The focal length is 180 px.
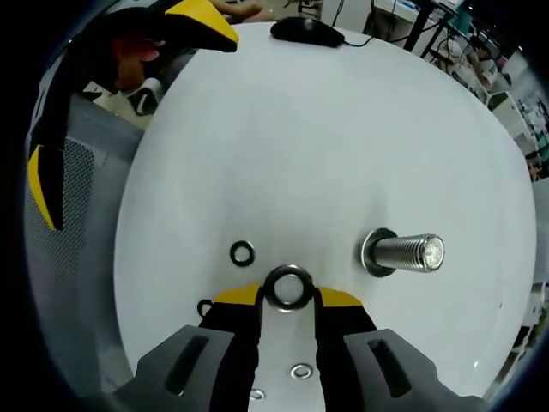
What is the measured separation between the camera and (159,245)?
13.0 centimetres

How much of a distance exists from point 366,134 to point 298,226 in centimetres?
10.7

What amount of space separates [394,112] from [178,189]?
0.763ft

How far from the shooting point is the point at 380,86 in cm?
16.1

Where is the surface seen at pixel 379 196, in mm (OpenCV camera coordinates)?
(81, -10, 134)

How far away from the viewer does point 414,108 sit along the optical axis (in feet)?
0.509

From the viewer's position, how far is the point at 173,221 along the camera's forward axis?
0.134 m

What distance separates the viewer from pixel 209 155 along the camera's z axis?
0.144m

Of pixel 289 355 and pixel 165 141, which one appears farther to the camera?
pixel 165 141

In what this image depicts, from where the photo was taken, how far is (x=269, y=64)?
0.550ft

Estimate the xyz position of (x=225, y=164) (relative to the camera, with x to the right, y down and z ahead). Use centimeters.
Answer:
(-4.6, -3.7, 14.2)

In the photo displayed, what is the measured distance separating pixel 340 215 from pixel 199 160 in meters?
0.126

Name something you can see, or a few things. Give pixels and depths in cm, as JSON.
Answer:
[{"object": "large bolt", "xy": [403, 253], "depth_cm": 7.7}]

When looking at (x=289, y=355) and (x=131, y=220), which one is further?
(x=131, y=220)

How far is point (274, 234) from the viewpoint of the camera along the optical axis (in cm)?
13.1

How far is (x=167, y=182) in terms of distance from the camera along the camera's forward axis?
0.141 m

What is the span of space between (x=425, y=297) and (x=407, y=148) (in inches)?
5.74

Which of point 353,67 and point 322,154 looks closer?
point 322,154
